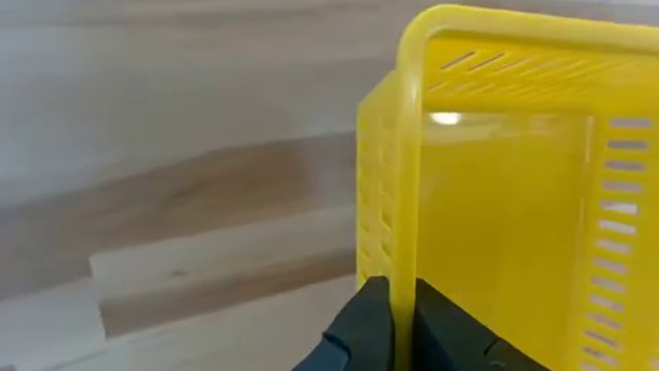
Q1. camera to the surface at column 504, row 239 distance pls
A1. Roughly 18.0 cm

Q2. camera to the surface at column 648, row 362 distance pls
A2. Roughly 16.1 cm

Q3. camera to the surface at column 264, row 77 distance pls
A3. Roughly 27.9 cm

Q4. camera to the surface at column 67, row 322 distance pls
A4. Roughly 24.3 cm

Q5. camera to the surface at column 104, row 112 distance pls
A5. Roughly 24.8 cm

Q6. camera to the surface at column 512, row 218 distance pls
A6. Roughly 18.0 cm

